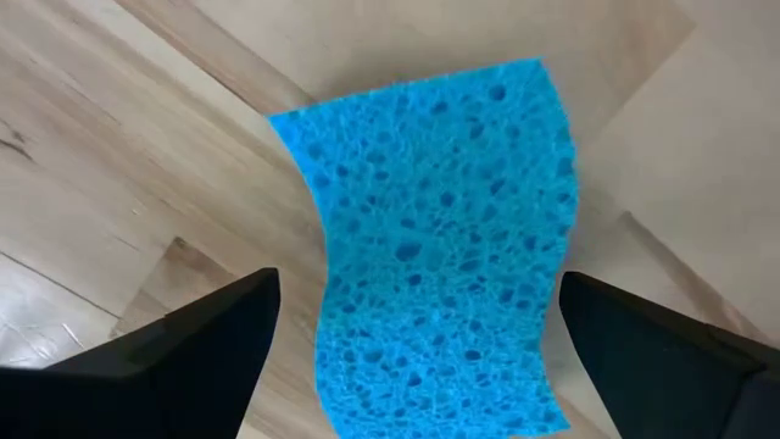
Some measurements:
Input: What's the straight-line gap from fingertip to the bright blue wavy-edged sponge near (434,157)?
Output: 3.8 cm.
